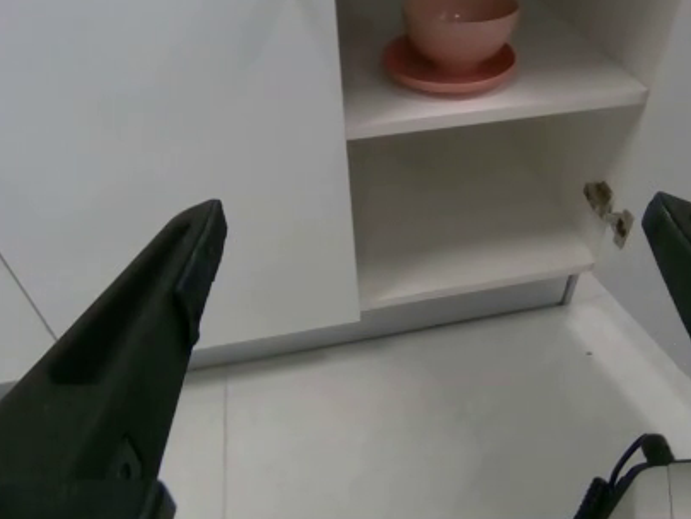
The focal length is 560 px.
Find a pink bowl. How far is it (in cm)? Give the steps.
Position in the image: (444, 36)
Edge pixels: (406, 29), (514, 29)
Size in the image = 514 − 406 = 108 px
Physical size ≈ 12.5 cm
Depth = focal length × physical size / size in the image = 560 × 12.5 / 108 = 64.8 cm
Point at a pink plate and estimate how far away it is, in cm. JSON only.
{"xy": [413, 72], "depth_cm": 65.7}
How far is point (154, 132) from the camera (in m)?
0.53
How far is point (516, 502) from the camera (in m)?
0.70
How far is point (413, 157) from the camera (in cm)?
99.6
